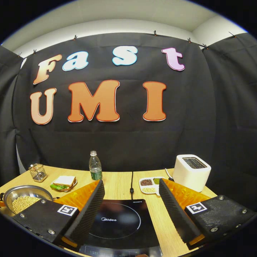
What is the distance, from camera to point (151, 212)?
31.4 centimetres

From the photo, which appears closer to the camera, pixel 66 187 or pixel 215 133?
pixel 66 187

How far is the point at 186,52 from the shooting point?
0.68 m

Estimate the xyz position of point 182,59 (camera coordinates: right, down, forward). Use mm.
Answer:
(433, -635, 688)

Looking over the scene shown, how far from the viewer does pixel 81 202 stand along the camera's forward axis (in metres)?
0.08

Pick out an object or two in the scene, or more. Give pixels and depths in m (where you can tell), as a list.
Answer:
- cable (132, 182)
- pot (21, 194)
- cooktop (118, 223)
- small divided dish (149, 185): 0.497 m
- white toaster (191, 172): 0.364 m

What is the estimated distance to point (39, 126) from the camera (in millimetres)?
718

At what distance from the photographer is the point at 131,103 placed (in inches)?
27.99

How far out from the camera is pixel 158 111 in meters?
0.71

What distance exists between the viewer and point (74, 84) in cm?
69.1

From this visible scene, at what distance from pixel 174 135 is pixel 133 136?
11.03 inches

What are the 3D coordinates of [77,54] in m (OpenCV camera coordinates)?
(-0.414, -0.690, 0.669)

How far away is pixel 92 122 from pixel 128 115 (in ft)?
0.80

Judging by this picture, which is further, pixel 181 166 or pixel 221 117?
pixel 221 117

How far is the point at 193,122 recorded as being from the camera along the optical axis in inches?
28.38

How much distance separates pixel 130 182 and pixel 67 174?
0.43 m

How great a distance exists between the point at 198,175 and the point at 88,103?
763 mm
